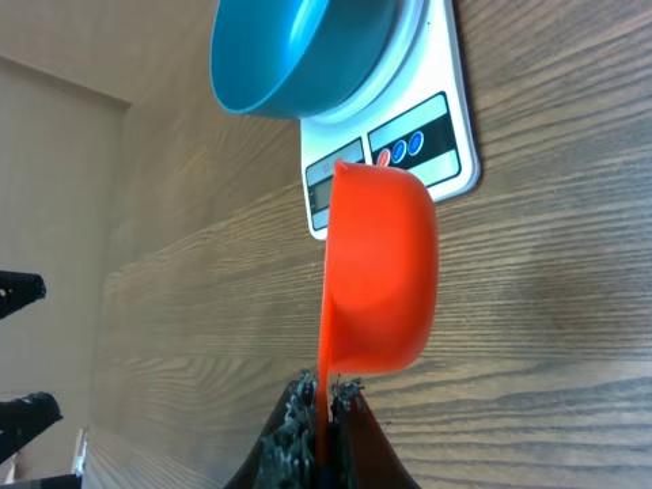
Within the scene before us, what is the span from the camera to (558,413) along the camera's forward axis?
0.21m

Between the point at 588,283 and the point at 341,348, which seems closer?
the point at 341,348

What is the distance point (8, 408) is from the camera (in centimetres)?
19.4

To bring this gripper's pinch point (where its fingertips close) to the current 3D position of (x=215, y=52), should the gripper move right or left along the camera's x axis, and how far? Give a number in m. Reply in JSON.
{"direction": "left", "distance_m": 0.090}

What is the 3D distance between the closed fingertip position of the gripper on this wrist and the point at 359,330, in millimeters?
17

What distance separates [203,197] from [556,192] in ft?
1.49

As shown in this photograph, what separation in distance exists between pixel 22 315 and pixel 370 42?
818 millimetres

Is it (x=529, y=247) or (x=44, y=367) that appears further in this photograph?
(x=44, y=367)

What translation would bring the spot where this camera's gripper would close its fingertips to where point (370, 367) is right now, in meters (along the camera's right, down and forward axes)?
(0.009, -0.006, 0.006)

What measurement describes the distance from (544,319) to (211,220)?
422 mm

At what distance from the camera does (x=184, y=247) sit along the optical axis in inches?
23.91

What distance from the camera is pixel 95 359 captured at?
863mm

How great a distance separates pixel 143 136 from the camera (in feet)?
2.78

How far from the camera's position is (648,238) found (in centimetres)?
19.5

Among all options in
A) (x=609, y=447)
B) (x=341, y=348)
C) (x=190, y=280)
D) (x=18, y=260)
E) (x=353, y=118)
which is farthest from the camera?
(x=18, y=260)

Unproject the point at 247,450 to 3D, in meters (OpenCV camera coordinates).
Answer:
(-0.074, 0.194, 0.417)

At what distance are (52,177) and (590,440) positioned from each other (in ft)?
3.13

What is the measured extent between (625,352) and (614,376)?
12mm

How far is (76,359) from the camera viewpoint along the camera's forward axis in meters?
0.84

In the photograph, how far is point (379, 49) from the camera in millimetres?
283

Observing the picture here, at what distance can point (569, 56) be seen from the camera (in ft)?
0.77

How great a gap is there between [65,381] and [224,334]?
53.5 centimetres

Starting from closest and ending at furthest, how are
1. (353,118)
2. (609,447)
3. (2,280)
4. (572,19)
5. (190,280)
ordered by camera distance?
(609,447), (572,19), (2,280), (353,118), (190,280)

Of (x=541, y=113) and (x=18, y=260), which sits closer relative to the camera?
(x=541, y=113)

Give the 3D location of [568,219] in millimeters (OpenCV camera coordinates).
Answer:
(124, -13, 223)

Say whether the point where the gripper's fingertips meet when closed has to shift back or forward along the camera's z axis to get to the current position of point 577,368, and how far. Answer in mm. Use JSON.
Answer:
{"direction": "forward", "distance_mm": 115}

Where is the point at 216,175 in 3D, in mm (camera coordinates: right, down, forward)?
(-138, -87, 559)
